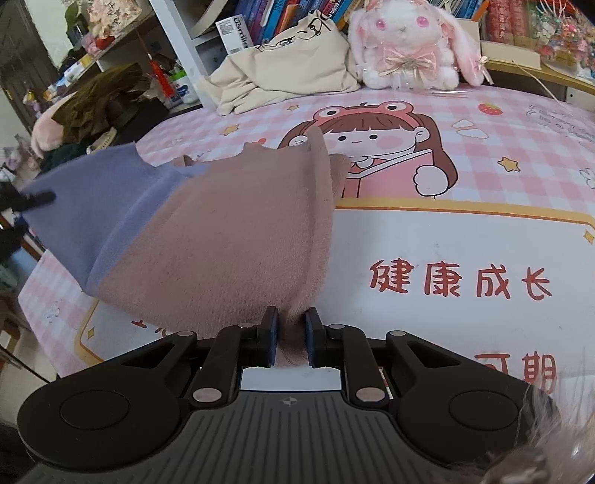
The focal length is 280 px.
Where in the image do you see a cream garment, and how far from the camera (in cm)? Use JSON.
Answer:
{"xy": [290, 63], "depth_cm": 42.5}

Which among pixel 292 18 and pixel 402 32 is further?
pixel 292 18

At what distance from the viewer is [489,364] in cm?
11.9

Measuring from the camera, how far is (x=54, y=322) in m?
0.265

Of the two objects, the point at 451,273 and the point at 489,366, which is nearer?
the point at 489,366

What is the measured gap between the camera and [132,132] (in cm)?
59.5

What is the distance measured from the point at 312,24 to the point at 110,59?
2.296 feet

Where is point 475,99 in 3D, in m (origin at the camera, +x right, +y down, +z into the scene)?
(0.275, -0.219, 0.296)

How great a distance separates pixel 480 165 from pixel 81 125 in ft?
2.695

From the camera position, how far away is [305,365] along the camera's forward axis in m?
0.152

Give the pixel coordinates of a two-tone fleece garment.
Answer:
[208, 238]

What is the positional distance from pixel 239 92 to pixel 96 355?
490 mm

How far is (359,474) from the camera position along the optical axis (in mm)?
34

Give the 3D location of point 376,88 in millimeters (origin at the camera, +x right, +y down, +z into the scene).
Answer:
(141, -256, 377)

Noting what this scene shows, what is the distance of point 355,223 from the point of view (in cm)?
21.8

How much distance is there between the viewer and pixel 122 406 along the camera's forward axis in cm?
4.6

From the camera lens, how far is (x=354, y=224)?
0.217 meters

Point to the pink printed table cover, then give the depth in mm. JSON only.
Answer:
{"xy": [464, 231], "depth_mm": 180}

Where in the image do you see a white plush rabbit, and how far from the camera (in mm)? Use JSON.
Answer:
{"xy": [405, 41], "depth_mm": 288}

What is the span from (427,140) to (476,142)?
0.194 feet

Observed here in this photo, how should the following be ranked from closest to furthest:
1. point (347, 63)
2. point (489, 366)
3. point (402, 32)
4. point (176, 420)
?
point (176, 420) < point (489, 366) < point (402, 32) < point (347, 63)
